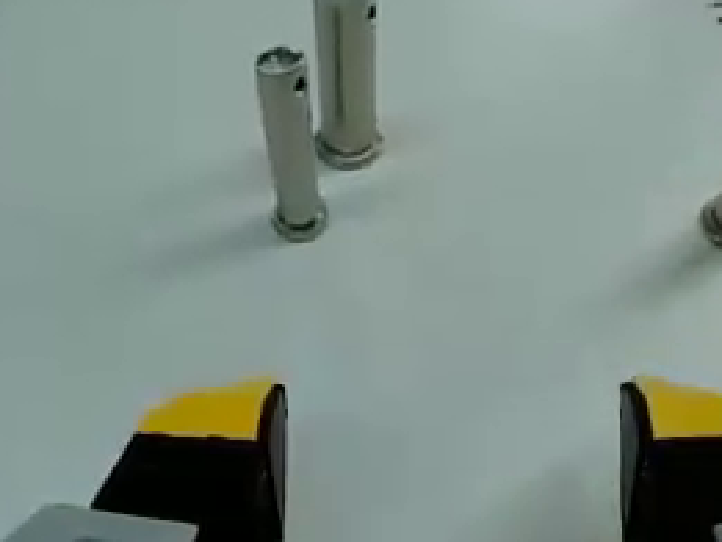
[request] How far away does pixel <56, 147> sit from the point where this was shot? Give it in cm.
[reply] approximately 21.4 cm
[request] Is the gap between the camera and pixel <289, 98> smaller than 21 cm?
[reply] yes
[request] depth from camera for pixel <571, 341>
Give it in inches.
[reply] approximately 6.5 in
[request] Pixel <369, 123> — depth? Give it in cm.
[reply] approximately 19.6 cm
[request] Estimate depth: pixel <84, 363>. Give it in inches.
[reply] approximately 6.4 in
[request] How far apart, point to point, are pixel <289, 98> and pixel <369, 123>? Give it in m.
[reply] approximately 0.056 m
